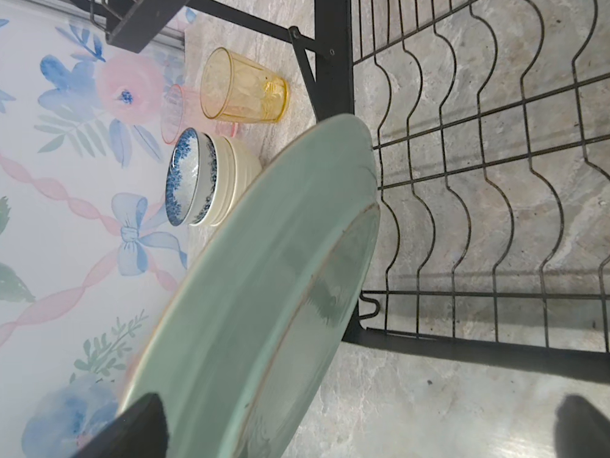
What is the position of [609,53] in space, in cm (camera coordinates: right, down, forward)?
(20.3, -11.0, 24.0)

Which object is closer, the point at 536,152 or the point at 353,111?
the point at 536,152

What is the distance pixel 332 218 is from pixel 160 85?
2.760ft

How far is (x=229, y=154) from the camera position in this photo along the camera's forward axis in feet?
1.691

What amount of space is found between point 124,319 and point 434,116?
0.641 metres

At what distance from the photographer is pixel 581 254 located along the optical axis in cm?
25.9

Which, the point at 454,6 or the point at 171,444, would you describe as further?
the point at 454,6

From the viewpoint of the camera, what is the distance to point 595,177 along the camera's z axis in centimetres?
25.0

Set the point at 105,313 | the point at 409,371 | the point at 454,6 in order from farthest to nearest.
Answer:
1. the point at 105,313
2. the point at 409,371
3. the point at 454,6

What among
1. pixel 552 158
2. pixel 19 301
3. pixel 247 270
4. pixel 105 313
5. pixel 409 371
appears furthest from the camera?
pixel 105 313

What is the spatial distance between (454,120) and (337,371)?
0.276 m

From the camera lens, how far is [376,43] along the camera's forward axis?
1.274 ft

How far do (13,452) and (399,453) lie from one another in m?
0.564

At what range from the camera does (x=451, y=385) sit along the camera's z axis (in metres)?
0.345

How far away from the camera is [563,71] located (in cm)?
26.3

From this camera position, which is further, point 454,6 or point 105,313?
point 105,313

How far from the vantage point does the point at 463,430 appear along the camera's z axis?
0.336 m

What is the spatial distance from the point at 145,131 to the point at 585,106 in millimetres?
787

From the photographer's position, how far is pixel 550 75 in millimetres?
270

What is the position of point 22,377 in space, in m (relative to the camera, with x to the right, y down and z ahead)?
(-0.400, 0.195, 0.681)

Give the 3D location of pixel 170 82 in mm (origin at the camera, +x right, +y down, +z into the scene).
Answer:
(-280, -296, 894)

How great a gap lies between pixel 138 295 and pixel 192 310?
0.728m

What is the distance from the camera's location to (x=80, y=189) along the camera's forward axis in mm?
766
